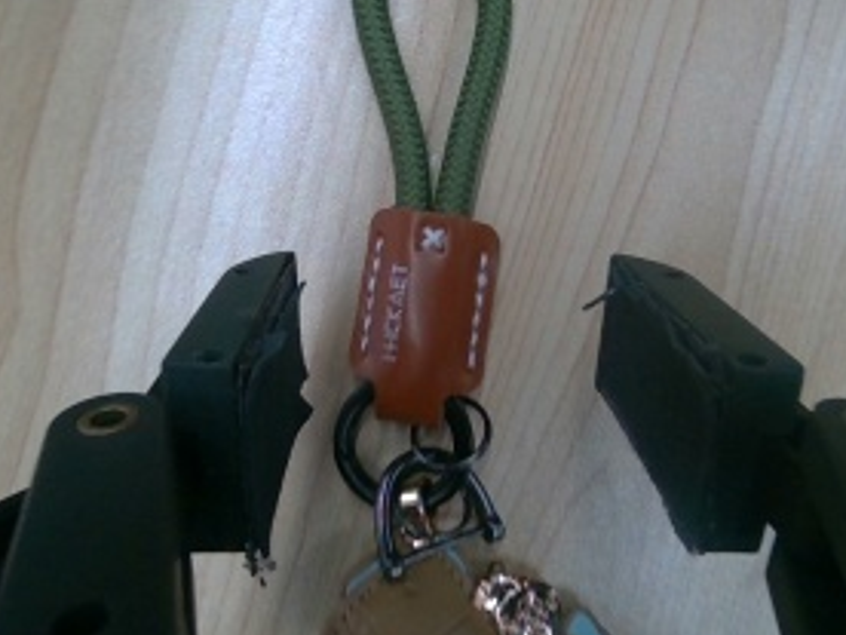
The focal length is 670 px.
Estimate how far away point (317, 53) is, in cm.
13.5
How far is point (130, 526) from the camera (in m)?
0.059
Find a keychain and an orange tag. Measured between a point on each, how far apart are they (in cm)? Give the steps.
Keychain: pixel (439, 621), depth ≈ 12.4 cm
Orange tag: pixel (418, 351), depth ≈ 12.5 cm
Difference across the image ≈ 5.0 cm
Depth difference = 12.5 - 12.4 = 0.1 cm
Distance = √(difference across the image² + depth difference²) = √(5.0² + 0.1²) = 5.0 cm
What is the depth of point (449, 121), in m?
0.136
